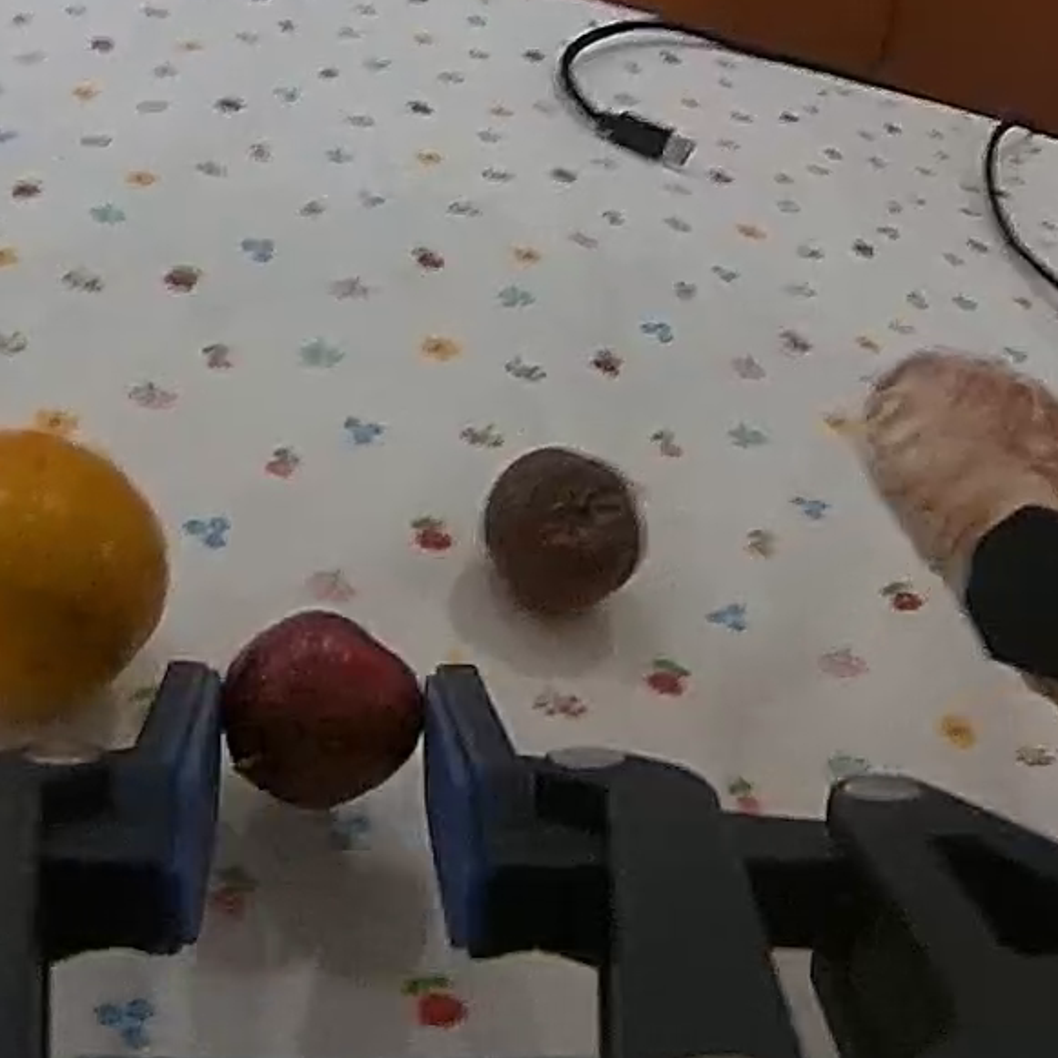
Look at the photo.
**Question:** The brown fruit located at column 561, row 530 vs the orange located at column 11, row 576: which one is larger in actual size?
**Answer:** The orange.

**Question:** Looking at this image, is the small red fruit located at column 319, row 707 placed to the right or the left of the orange located at column 11, row 576?
**Answer:** Right.

**Question:** If the orange located at column 11, row 576 were picked up and set down at the brown fruit located at column 561, row 530, which way would it have moved across the image: left or right?
**Answer:** Right.

**Question:** To drag the small red fruit located at column 319, row 707 across to the brown fruit located at column 561, row 530, does it go up or down in the image?
**Answer:** Up.

